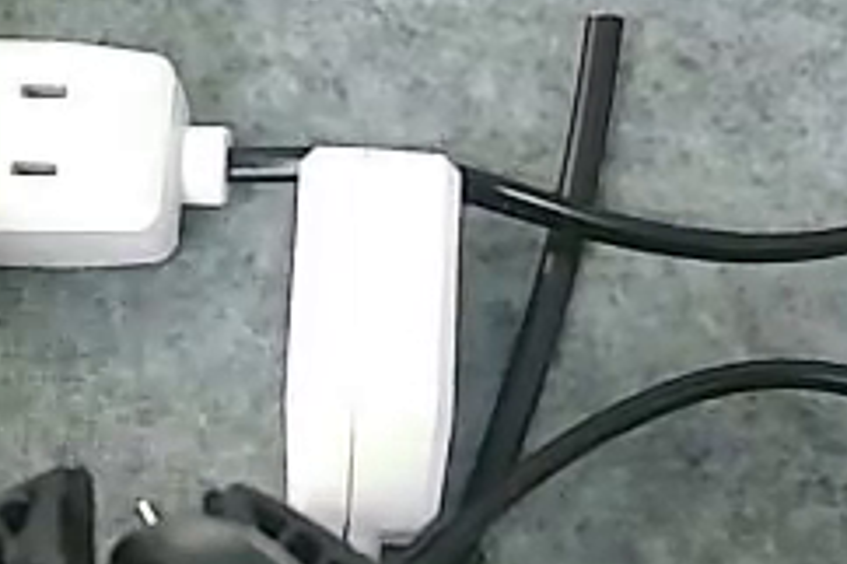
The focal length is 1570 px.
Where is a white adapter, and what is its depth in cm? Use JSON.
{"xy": [372, 327], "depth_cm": 19.8}
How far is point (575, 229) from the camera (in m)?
0.222
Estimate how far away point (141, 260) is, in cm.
23.1
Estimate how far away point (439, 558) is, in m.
0.203
